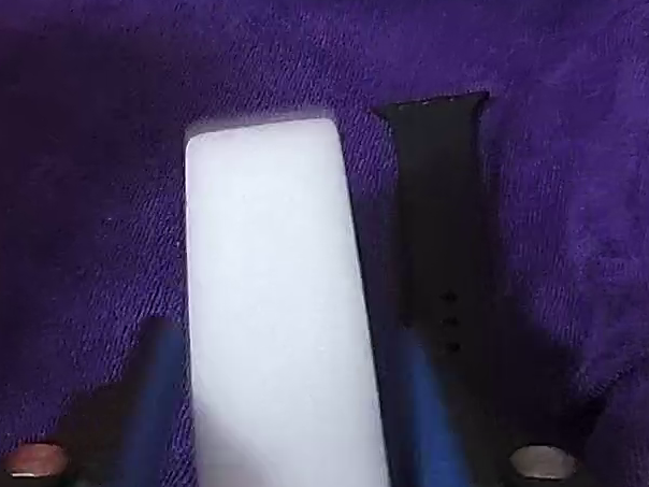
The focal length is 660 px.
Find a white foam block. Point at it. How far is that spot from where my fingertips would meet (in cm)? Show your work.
Where the fingertips would meet: pixel (295, 348), depth ≈ 12.9 cm
White foam block: pixel (290, 461), depth ≈ 9.3 cm
Ahead = object depth − fingertip depth = 9.3 − 12.9 = -3.6 cm
Right of the fingertips ≈ -0.1 cm
Down from the fingertips ≈ 0.8 cm
Straight-line distance = √(ahead² + right² + down²) = √((-3.6)² + (-0.1)² + 0.8²) = 3.7 cm
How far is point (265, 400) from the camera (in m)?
0.098
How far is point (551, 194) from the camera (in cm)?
15.7
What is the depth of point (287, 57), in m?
0.199
